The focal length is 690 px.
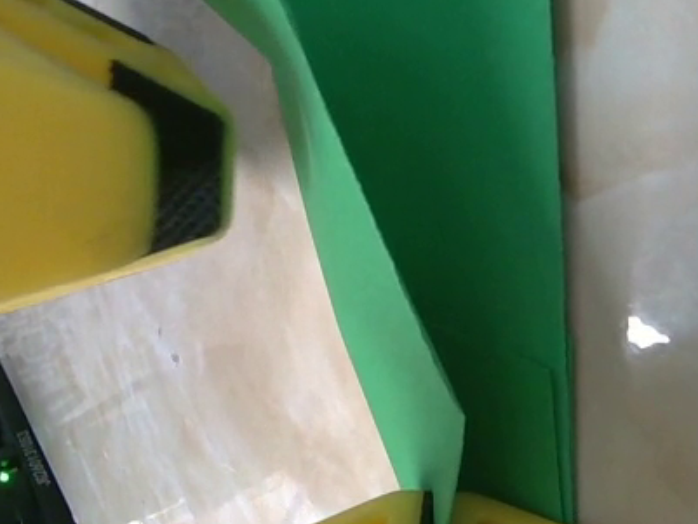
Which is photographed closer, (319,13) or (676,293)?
(676,293)

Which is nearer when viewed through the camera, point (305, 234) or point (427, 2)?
point (427, 2)

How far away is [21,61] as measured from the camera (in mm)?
61

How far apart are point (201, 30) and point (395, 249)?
6.7cm

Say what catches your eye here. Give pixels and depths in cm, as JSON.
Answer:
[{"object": "green paper", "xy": [449, 49], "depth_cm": 7.7}]

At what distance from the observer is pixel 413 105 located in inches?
3.29

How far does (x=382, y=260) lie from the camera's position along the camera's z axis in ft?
0.289

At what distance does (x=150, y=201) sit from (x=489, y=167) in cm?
3.6

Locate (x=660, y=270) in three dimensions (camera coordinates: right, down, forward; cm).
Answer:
(3.0, 0.1, 6.3)

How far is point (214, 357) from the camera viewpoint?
15.9 cm

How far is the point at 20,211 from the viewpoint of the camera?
0.200 ft

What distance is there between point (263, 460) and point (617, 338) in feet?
0.321

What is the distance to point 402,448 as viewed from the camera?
0.321 ft

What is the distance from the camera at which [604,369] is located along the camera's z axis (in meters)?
0.070

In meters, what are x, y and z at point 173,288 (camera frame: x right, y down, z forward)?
(-0.042, 0.006, 0.172)

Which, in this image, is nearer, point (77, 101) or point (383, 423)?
point (77, 101)

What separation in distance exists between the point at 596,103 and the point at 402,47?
27 millimetres

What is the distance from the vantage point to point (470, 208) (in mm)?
80
